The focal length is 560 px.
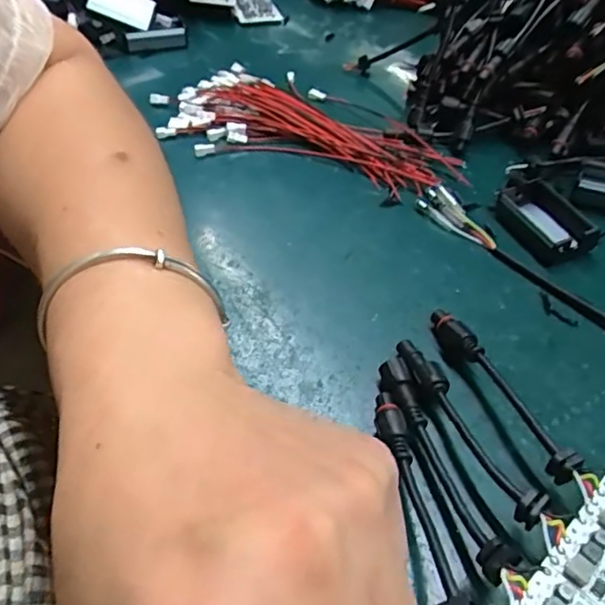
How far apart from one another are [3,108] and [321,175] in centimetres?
18.3

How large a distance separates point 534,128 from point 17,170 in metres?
0.30

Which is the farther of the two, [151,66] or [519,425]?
[151,66]

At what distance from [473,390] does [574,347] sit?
55 millimetres

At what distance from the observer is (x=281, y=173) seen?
1.198ft

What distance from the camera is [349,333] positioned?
27.3 cm

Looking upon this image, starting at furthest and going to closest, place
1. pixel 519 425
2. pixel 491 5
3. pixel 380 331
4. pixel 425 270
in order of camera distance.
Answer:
1. pixel 491 5
2. pixel 425 270
3. pixel 380 331
4. pixel 519 425

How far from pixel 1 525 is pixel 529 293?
260 mm

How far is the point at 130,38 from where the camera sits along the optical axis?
0.46 m

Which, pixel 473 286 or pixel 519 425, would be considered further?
pixel 473 286

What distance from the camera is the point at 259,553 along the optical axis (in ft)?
0.36

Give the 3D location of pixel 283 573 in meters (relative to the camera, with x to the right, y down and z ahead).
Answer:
(-0.004, 0.052, 0.108)

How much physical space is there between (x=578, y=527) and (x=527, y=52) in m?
0.31

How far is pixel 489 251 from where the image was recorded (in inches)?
12.03

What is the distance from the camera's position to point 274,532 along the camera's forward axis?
4.39 inches

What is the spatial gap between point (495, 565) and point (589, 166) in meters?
0.26

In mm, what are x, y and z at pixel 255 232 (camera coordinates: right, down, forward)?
(-27, -40, 321)

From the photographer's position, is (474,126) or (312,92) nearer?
(474,126)

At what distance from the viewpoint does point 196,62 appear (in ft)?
1.56

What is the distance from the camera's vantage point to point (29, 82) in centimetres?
25.0

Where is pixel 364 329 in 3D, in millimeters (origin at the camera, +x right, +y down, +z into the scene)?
(30, 13, 273)

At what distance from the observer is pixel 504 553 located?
0.586 feet

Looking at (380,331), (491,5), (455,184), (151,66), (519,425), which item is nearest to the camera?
(519,425)
